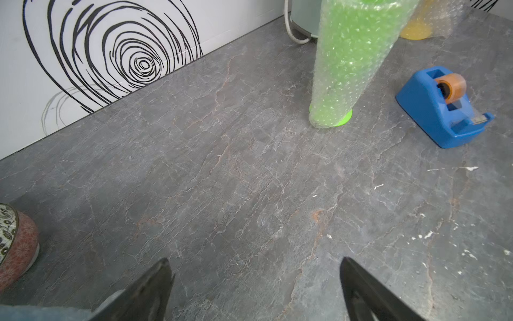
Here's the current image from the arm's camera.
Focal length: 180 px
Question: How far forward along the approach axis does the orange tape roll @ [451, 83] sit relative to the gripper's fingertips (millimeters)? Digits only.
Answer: 220

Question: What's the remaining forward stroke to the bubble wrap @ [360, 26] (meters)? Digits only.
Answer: 0.141

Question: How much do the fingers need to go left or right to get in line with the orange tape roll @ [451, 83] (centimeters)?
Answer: 28.8 to the right

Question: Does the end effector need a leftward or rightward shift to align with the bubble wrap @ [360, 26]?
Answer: right

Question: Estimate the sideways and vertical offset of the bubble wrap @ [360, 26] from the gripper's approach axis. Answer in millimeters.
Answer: 99 to the right, 119 up

